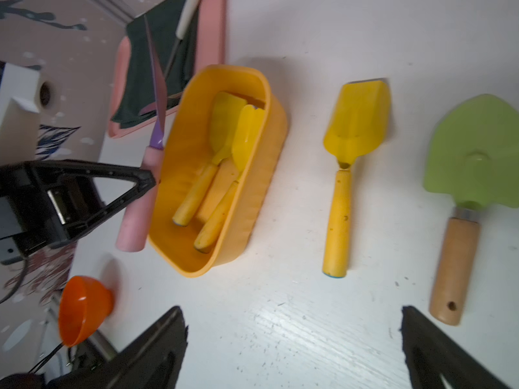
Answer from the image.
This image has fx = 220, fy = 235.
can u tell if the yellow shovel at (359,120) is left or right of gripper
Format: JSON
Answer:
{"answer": "right"}
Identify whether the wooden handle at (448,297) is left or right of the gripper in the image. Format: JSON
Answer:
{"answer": "right"}
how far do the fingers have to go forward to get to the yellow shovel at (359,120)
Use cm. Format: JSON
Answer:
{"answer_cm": 16.9}
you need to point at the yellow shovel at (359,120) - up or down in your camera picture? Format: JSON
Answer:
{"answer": "up"}
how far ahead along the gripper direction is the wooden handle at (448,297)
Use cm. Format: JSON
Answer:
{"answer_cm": 5.9}
